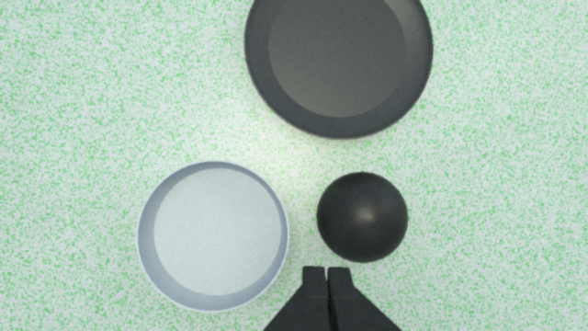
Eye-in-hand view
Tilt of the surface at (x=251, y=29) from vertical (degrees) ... 58°
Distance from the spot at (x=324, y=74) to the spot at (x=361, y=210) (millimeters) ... 107mm
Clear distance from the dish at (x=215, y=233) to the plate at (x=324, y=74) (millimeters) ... 41mm
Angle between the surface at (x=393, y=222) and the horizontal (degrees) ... 27°
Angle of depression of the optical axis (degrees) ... 84°
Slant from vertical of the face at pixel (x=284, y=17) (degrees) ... 90°
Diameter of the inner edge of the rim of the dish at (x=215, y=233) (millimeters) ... 89mm
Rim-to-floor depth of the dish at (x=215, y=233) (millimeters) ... 24mm
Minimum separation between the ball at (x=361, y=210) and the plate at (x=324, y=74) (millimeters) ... 26mm
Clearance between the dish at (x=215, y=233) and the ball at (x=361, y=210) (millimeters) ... 18mm
